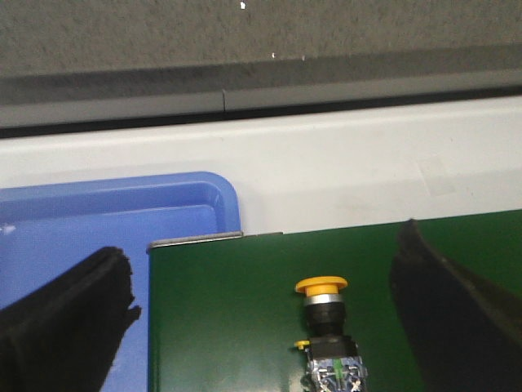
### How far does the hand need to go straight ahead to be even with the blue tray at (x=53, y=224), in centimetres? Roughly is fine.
26

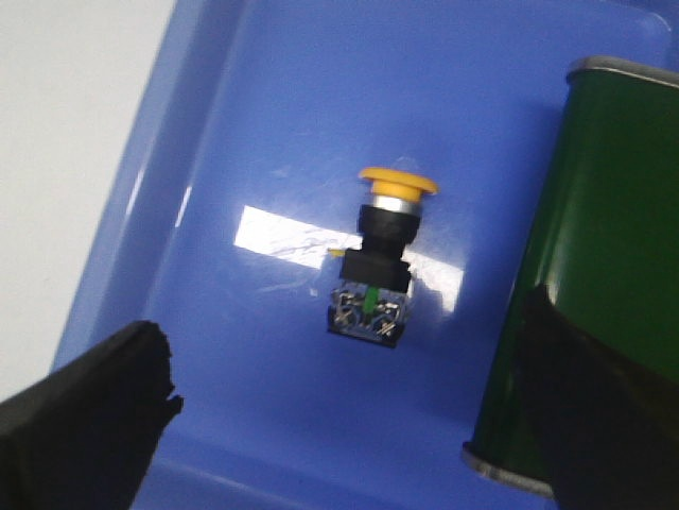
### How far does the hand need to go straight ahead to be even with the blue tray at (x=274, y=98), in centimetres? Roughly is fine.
18

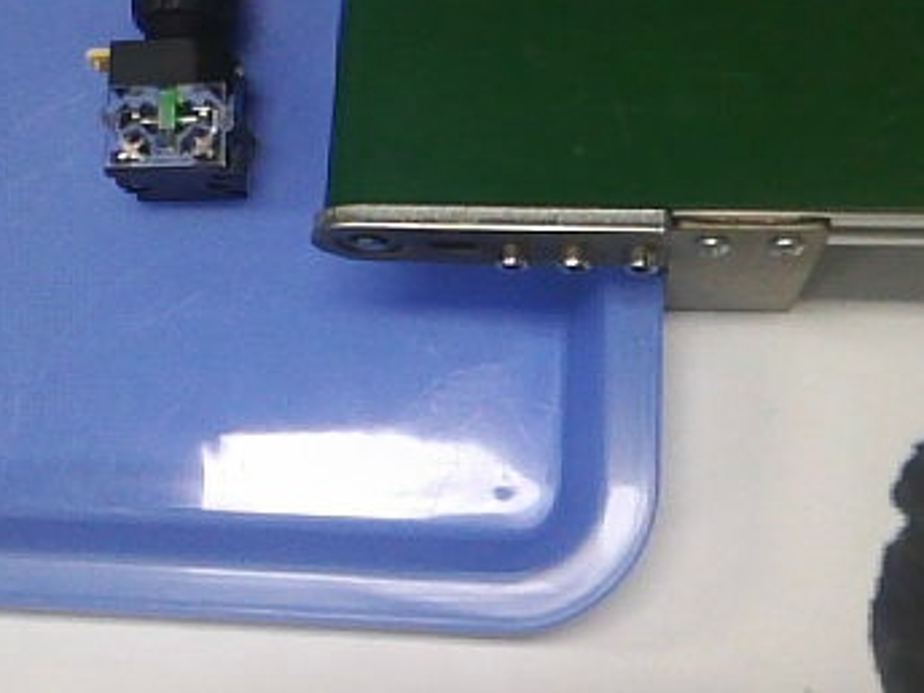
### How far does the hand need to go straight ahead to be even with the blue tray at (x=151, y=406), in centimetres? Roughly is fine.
23

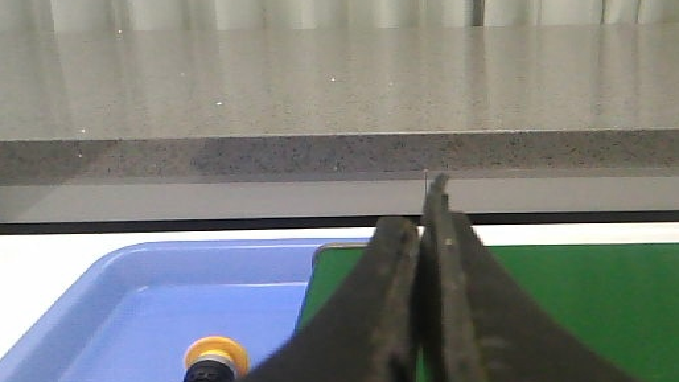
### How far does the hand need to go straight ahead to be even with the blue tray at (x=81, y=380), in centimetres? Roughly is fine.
24

